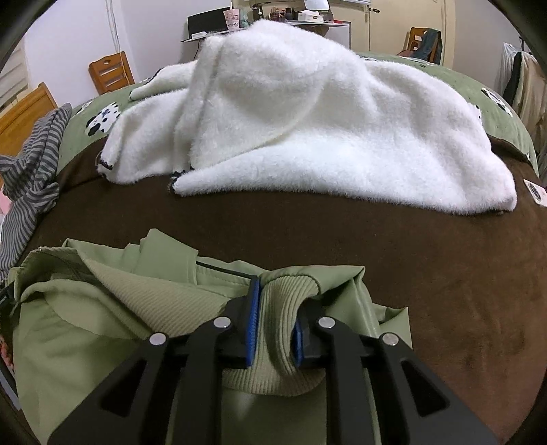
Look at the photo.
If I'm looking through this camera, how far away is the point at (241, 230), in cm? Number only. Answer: 20.4
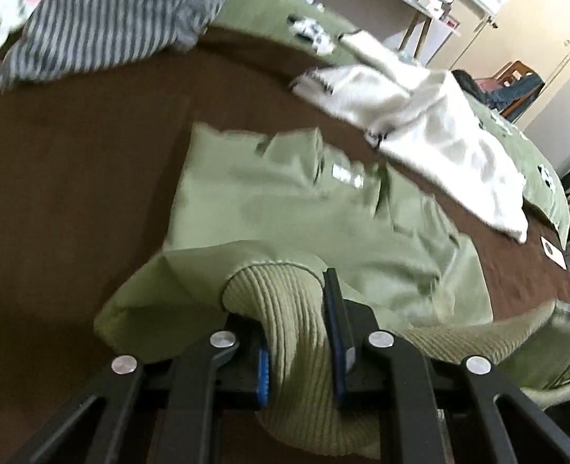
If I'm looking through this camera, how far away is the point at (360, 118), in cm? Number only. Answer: 63.6
